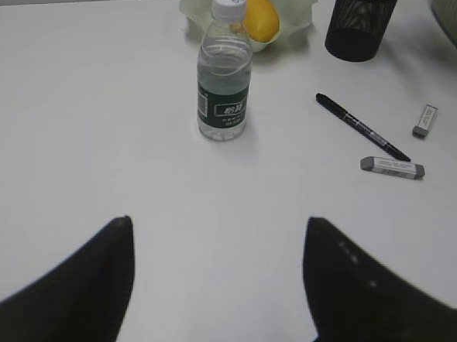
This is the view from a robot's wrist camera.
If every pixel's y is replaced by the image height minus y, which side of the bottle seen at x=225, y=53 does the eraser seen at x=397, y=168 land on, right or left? right
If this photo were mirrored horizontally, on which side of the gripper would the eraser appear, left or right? left
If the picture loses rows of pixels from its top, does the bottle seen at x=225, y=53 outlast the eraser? no
